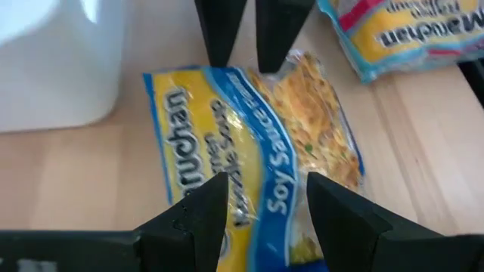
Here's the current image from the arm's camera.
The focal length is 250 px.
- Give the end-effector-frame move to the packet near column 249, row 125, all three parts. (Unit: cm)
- left: 0.7 cm; up: 1.9 cm; forward: 2.5 cm
